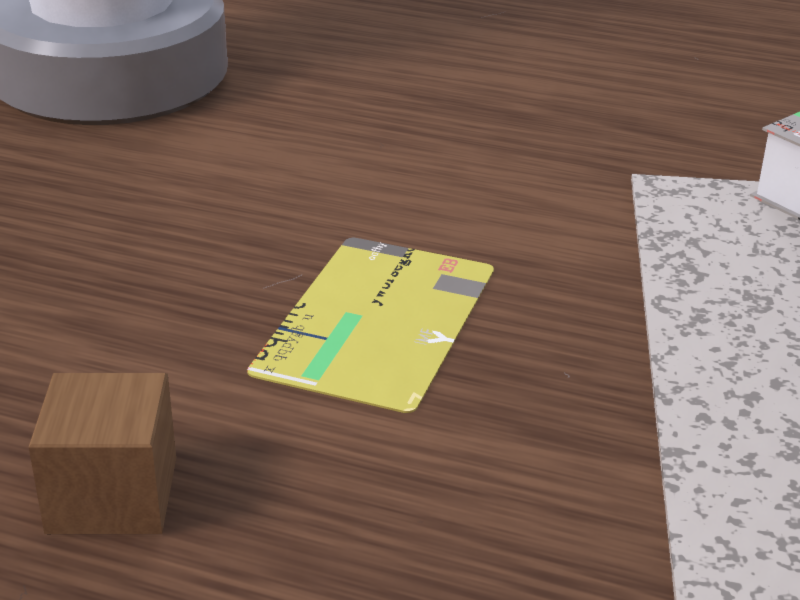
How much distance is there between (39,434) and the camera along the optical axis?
12.83 inches

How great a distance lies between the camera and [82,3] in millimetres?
526

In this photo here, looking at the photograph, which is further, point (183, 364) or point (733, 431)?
point (183, 364)

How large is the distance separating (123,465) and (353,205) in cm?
18.3

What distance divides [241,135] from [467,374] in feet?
0.588

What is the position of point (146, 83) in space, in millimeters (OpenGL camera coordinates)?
(-101, 87, -528)

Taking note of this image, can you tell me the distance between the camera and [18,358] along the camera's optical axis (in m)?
0.403

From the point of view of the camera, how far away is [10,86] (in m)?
0.534

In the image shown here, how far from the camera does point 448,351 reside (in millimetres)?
408

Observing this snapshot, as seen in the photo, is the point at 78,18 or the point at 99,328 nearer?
the point at 99,328

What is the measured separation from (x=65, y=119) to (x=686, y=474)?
299mm

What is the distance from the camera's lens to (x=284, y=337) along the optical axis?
0.413 meters

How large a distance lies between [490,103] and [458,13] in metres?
0.102

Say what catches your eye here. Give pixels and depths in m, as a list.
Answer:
- cube [104,453]: 0.324 m

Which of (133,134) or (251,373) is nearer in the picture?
(251,373)

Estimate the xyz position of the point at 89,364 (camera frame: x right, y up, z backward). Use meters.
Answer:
(-0.094, -0.020, -0.401)

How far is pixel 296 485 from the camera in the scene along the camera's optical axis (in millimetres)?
357

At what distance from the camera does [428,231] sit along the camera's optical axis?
470 millimetres
